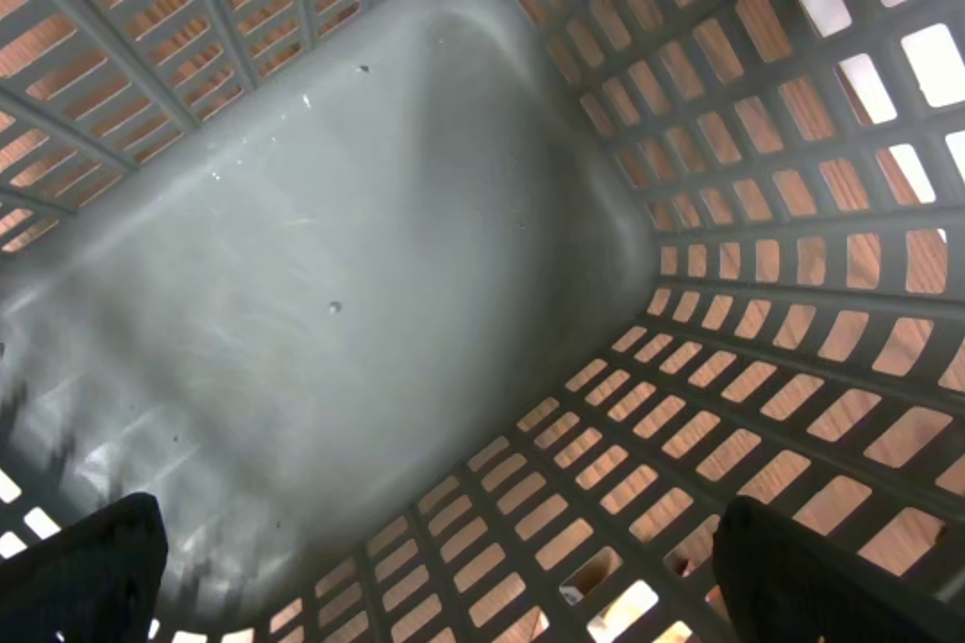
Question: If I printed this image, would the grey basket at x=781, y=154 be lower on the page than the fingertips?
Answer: No.

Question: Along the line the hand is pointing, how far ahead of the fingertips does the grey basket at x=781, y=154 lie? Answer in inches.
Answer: ~6.1 inches.

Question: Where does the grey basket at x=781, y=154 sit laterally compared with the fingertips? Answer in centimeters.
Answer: Right 13.2 centimeters.

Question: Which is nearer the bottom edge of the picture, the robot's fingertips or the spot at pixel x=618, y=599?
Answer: The spot at pixel x=618, y=599.

